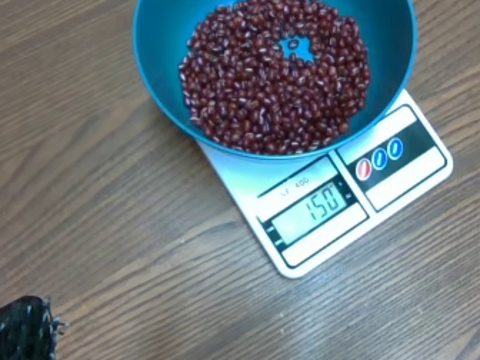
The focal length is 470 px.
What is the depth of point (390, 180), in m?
0.337
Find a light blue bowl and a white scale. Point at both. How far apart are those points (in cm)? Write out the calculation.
Light blue bowl: pixel (275, 32), depth ≈ 33.7 cm
White scale: pixel (323, 205), depth ≈ 33.1 cm
Difference in the image plane ≈ 12.9 cm
Depth difference = 33.7 - 33.1 = 0.6 cm
Total distance = √(difference in the image plane² + depth difference²) = √(12.9² + 0.6²) = 12.9 cm
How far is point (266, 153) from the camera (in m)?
0.311
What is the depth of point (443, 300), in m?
0.330
